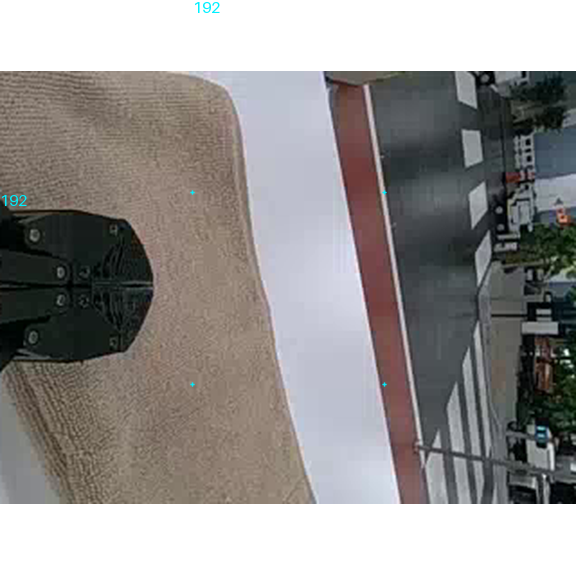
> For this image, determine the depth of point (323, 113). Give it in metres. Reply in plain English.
The range from the camera to point (323, 113) is 0.43 m.
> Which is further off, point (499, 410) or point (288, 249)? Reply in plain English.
Between point (288, 249) and point (499, 410), the one that lies farther from the camera is point (499, 410).
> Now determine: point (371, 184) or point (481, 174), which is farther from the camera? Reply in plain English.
Ranking point (371, 184) and point (481, 174) by depth, the farther comes out as point (481, 174).
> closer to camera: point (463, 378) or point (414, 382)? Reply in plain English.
Of point (463, 378) and point (414, 382), the shallower in depth is point (414, 382).
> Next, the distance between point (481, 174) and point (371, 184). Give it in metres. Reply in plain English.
As the crow flies, point (481, 174) to point (371, 184) is 5.42 m.
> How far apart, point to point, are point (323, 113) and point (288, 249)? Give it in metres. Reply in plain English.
The segment joining point (323, 113) and point (288, 249) has a length of 0.17 m.
